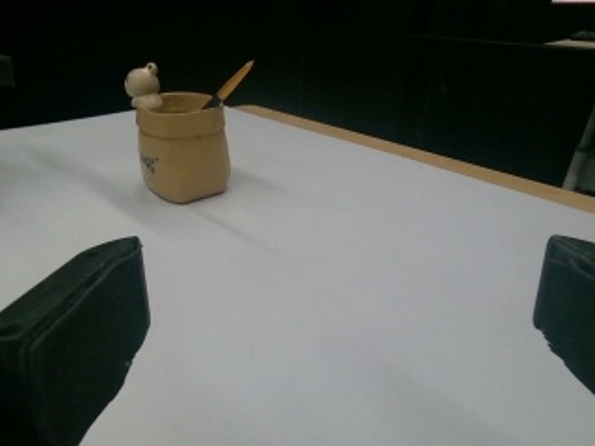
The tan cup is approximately 7 centimeters in width.
